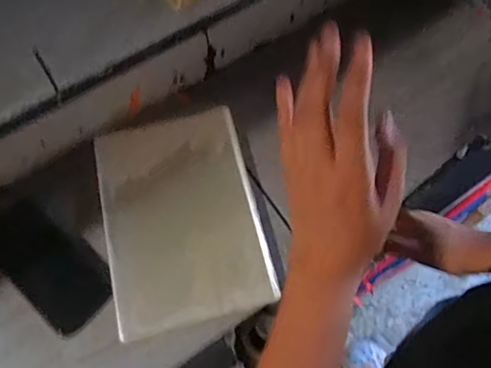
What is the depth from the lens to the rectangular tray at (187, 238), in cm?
58.0
